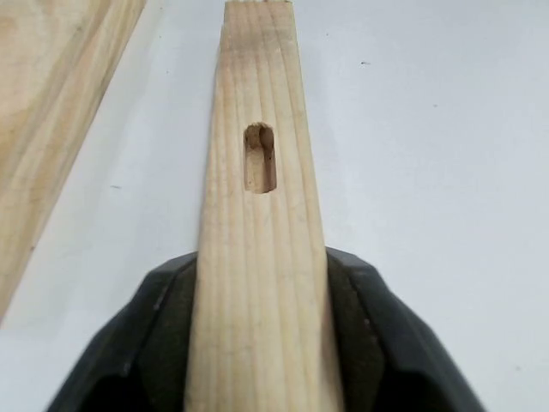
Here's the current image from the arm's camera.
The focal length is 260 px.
**In this picture, how far from the camera is point 330,112?**
approximately 5.5 inches

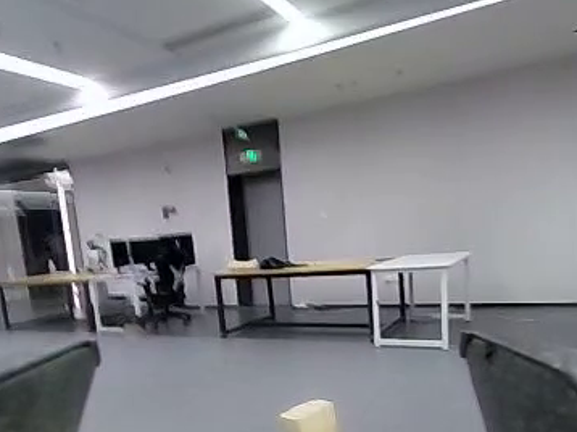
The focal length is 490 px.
**In this picture, how far from the camera is point 484,339?**
approximately 3.5 inches

